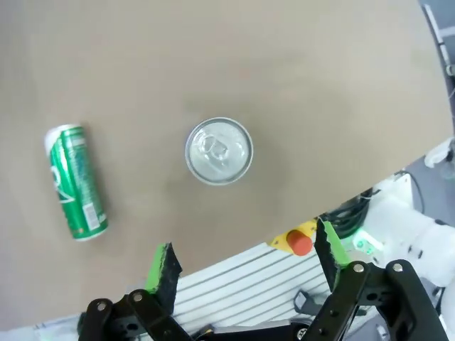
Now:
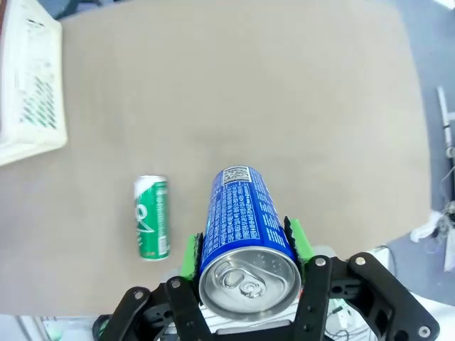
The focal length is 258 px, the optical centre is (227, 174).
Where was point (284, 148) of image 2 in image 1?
[240, 48]
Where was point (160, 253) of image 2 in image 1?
[91, 228]
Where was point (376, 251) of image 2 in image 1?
[396, 178]
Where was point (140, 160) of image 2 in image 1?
[52, 113]
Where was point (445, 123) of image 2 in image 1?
[439, 40]
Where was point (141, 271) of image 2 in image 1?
[90, 256]
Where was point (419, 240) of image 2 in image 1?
[434, 165]
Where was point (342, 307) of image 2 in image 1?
[367, 255]
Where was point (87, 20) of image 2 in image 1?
out of view
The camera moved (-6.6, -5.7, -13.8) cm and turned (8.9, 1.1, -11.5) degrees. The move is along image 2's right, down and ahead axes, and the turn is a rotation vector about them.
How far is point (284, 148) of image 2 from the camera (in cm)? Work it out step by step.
Same point in image 1: (240, 48)
Lens distortion: too large to triangulate
Estimated depth ≈ 45.8 cm
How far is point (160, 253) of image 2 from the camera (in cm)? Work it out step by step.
Same point in image 1: (91, 228)
Lens distortion: too large to triangulate
Estimated depth ≈ 38.8 cm
